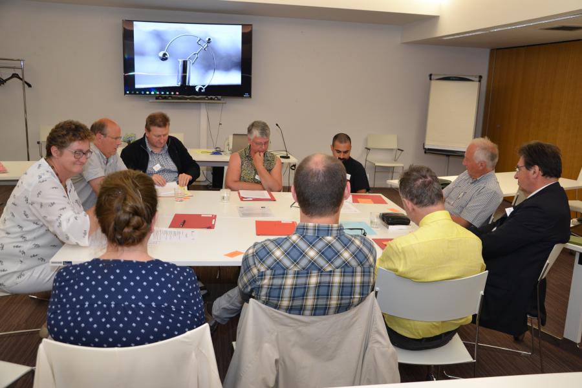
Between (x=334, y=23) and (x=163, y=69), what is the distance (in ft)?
9.12

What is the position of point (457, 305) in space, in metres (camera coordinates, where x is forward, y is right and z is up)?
(2.08, 0.71, -0.47)

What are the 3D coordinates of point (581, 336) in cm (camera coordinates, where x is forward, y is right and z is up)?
(329, 196, -96)

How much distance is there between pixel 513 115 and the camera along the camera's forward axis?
7.95 meters

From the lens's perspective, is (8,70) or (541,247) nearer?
(541,247)

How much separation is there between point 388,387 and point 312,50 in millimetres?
7116

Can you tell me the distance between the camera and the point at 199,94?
24.4 feet

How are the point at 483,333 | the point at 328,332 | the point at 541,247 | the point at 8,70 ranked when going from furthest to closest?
the point at 8,70 > the point at 483,333 > the point at 541,247 > the point at 328,332

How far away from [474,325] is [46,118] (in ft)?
21.6

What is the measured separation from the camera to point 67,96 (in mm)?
7285

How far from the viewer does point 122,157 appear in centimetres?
411

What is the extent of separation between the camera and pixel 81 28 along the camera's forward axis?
280 inches

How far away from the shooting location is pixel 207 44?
23.9 feet

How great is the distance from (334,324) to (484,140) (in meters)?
2.44

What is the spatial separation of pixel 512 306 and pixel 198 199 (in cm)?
220

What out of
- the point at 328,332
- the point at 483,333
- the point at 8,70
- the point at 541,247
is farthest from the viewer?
the point at 8,70

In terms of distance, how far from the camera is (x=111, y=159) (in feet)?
12.1

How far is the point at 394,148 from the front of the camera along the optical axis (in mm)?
8398

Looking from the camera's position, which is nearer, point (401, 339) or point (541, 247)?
point (401, 339)

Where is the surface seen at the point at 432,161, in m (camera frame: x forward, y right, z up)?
(8.75, 2.54, 0.59)

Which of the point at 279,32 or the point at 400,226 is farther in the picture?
the point at 279,32

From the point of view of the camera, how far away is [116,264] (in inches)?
59.6

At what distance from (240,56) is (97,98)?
7.41 ft
